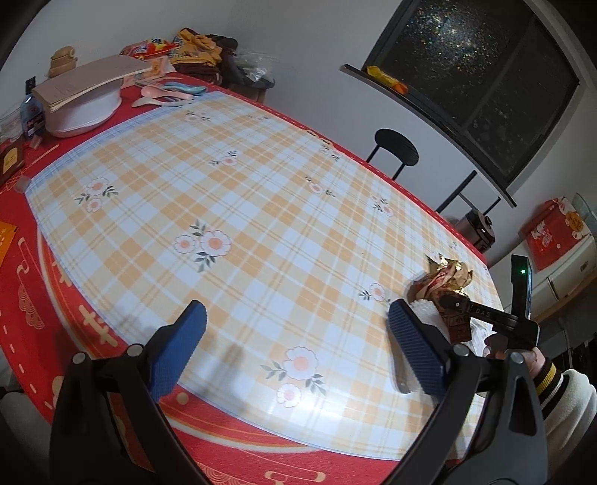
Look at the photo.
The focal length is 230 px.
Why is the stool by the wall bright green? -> The stool by the wall is actually black, not green.
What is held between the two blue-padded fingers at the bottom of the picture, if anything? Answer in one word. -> Nothing
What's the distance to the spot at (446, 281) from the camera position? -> Depth: 32.1cm.
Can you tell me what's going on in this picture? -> A gripper with blue-padded fingers is open over a large table with a floral checked cover, while a person's hand at the right holds another black device near a crumpled wrapper.
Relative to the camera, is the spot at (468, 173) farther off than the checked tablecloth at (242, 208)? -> yes
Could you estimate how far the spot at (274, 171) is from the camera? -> Around 40.8cm.
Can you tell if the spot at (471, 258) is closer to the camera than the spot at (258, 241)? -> no
